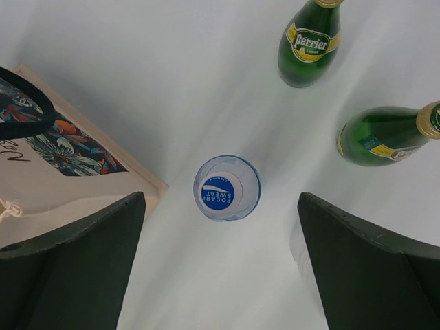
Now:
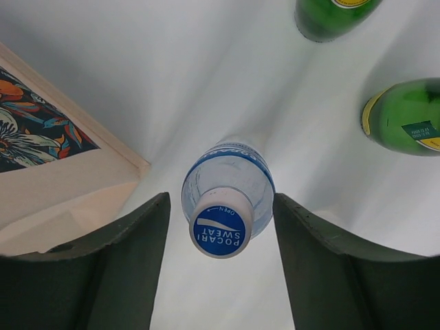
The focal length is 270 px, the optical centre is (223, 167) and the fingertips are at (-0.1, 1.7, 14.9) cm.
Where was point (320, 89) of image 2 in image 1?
[302, 122]
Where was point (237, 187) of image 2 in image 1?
[232, 172]
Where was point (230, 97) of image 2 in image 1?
[233, 130]
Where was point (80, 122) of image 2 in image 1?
[113, 153]
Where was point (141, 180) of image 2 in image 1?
[160, 198]
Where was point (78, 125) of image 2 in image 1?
[113, 155]
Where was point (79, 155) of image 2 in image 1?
[114, 174]
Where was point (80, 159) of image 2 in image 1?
[115, 177]
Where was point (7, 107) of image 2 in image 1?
[67, 137]
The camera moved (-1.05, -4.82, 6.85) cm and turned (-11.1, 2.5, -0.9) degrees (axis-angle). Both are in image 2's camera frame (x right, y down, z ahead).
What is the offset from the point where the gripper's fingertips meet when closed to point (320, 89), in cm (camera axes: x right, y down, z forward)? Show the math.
Match in image 1: (302, 122)
Lens distortion: small
With the camera's turn undone = (302, 122) rotated by (11.1, -2.5, 0.9) degrees = (294, 68)
Parallax in x = 294 − 320 = -26 px
Pixels from centre = 294 − 223 = 71 px
Depth = (focal length × move right − pixels from centre × move ahead) / parallax = (270 × (-1.05) − 71 × 6.85) / (-26) = (-283.5 − 486.35) / (-26) = -769.85 / (-26) = 29.6 cm
Right of the camera = (x − centre x) × depth / focal length = (320 − 223) × 29.6 / 270 = 10.6 cm
Down from the camera = (y − centre y) × depth / focal length = (89 − 167) × 29.6 / 270 = -8.6 cm
From the fingertips = (right, down, depth) − fingertips = (10.6, -8.6, 29.6) − (-0.1, 1.7, 14.9) = (10.7, -10.3, 14.7) cm
Between the fingers? no
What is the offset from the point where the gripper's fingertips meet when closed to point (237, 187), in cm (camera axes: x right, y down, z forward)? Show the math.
Match in image 1: (232, 172)
Lens distortion: small
With the camera's turn undone = (232, 172) rotated by (11.1, -2.5, 0.9) degrees = (221, 119)
Parallax in y = 119 − 187 = -68 px
Pixels from centre = 119 − 167 = -48 px
Depth = (focal length × move down − pixels from centre × move ahead) / parallax = (270 × (-4.82) − (-48) × 6.85) / (-68) = (-1301.4 − (-328.8)) / (-68) = -972.6 / (-68) = 14.3 cm
Right of the camera = (x − centre x) × depth / focal length = (237 − 223) × 14.3 / 270 = 0.7 cm
Down from the camera = (y − centre y) × depth / focal length = (187 − 167) × 14.3 / 270 = 1.1 cm
From the fingertips = (right, down, depth) − fingertips = (0.7, 1.1, 14.3) − (-0.1, 1.7, 14.9) = (0.8, -0.6, -0.6) cm
Between the fingers? yes
